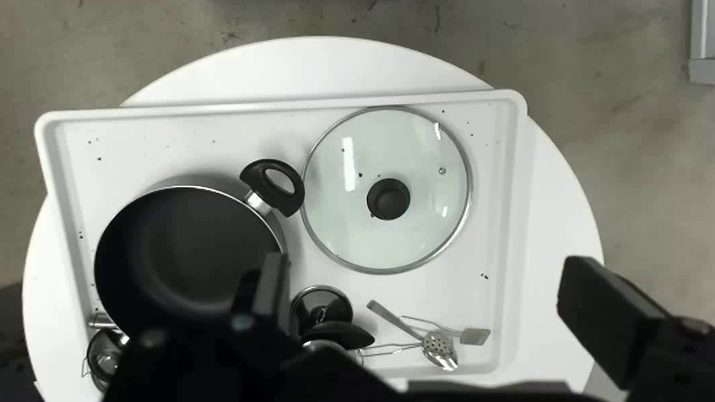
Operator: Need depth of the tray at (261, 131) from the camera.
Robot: about 68.9 cm
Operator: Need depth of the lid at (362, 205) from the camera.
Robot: about 72.4 cm
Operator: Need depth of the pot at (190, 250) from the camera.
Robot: about 72.5 cm
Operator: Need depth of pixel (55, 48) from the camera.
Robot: about 131.9 cm
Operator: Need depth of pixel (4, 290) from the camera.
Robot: about 143.1 cm
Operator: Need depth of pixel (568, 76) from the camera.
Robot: about 141.2 cm
